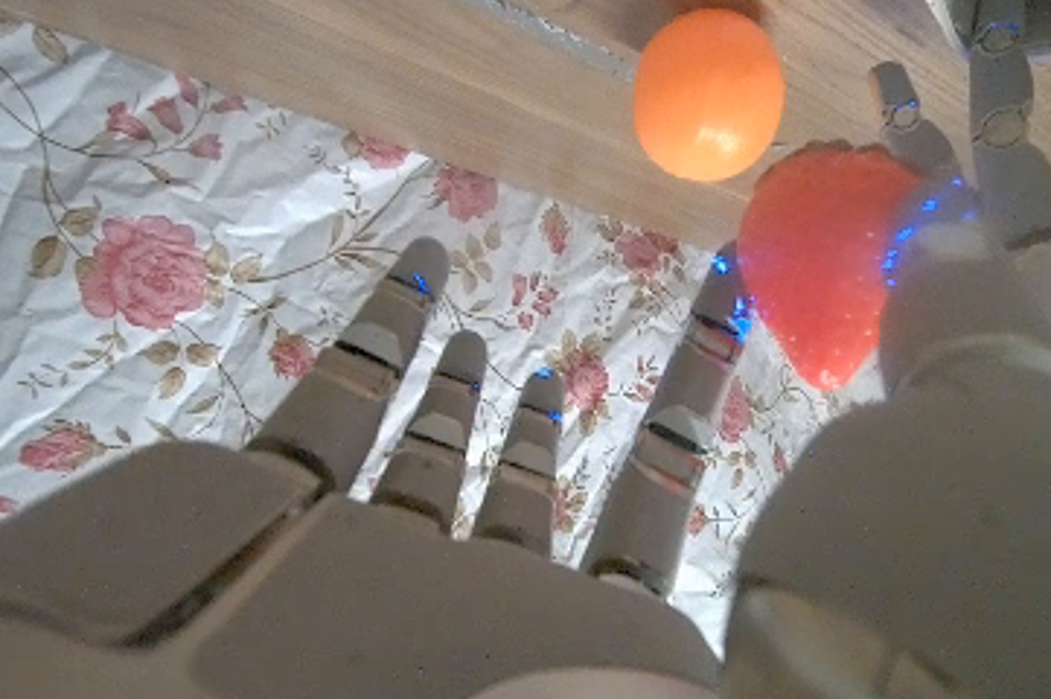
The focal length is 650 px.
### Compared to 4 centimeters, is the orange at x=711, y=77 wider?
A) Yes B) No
A)

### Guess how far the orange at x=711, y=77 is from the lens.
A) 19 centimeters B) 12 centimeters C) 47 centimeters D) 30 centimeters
D)

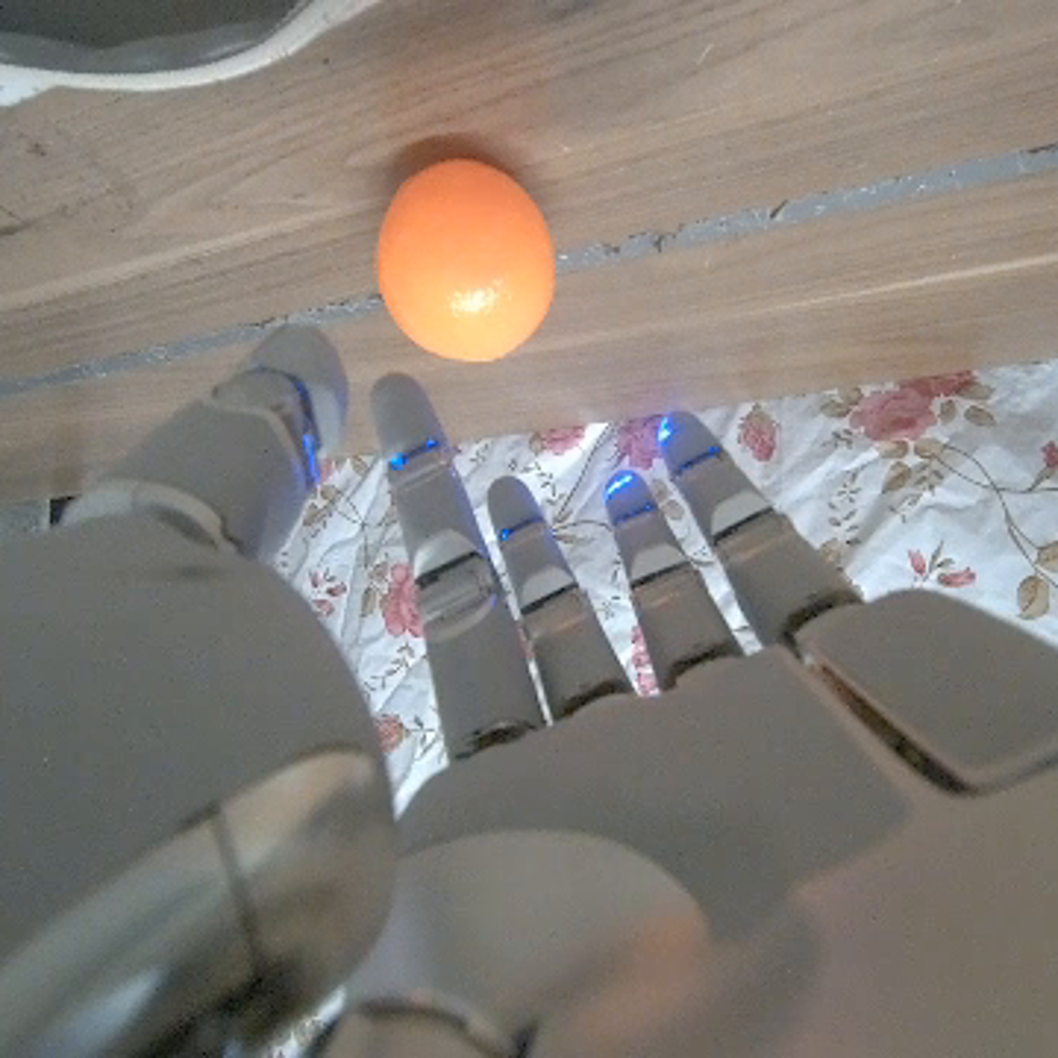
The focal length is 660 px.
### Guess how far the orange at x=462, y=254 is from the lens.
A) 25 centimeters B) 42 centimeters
A)

